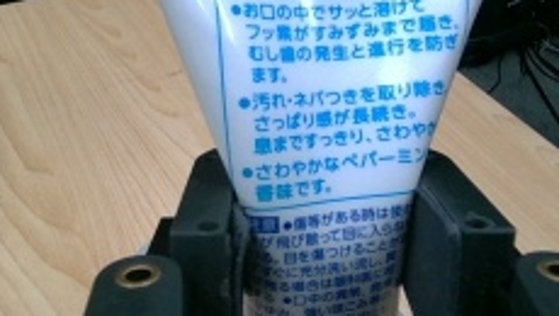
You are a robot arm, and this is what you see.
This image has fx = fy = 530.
<question>Need depth of point (283, 256) from the camera. I need it in centimeters. Answer in JSON.</question>
<answer>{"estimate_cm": 8.6}</answer>
<question>If I'm looking through this camera, how far away is the white toothpaste tube at (326, 64)? I need it in centimeters. Answer in JSON.</question>
<answer>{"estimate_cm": 7.9}</answer>
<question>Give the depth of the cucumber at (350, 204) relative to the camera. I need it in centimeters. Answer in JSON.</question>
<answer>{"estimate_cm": null}</answer>
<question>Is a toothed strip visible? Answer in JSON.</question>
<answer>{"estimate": false}</answer>
<question>how far away is point (538, 52) from the camera in this shot
I need it in centimeters. Answer in JSON.</question>
<answer>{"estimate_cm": 174.5}</answer>
